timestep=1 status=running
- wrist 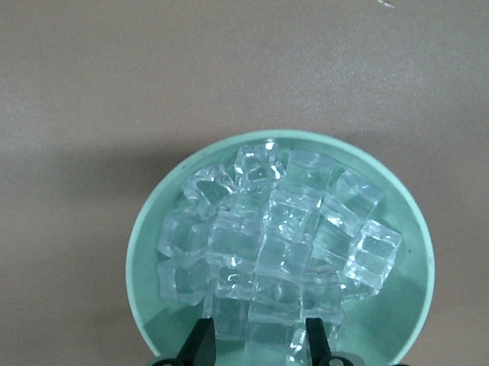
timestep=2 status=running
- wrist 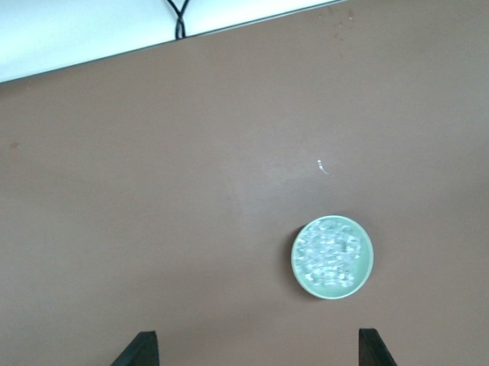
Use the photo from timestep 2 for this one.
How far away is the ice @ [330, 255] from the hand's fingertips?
41.4 centimetres
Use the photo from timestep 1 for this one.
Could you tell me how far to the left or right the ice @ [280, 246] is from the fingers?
right: 1.0 centimetres
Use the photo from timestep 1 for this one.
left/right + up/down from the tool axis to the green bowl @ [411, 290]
right: 7.0 centimetres, up: 2.5 centimetres
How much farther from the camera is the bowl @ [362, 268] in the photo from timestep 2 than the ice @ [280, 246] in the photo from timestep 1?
40.3 centimetres
